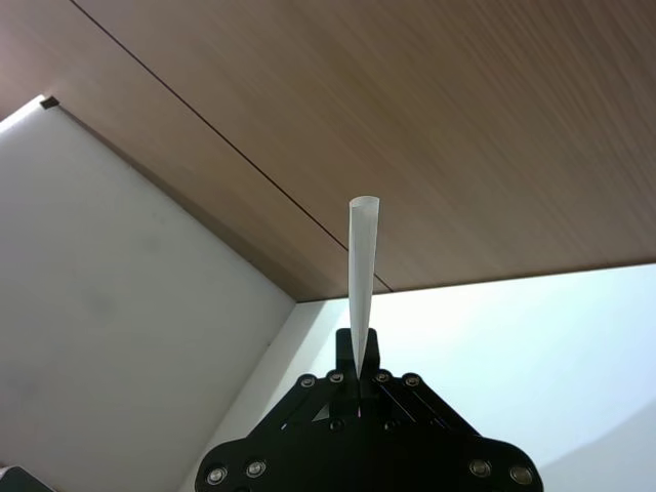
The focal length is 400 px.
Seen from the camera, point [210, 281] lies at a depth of 88.1 centimetres.
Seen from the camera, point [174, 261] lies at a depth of 84.7 centimetres.
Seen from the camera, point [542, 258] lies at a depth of 44.5 centimetres.
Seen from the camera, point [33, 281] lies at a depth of 71.7 centimetres.
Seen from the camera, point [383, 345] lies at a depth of 60.9 centimetres.
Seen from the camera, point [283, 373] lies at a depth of 79.8 centimetres.
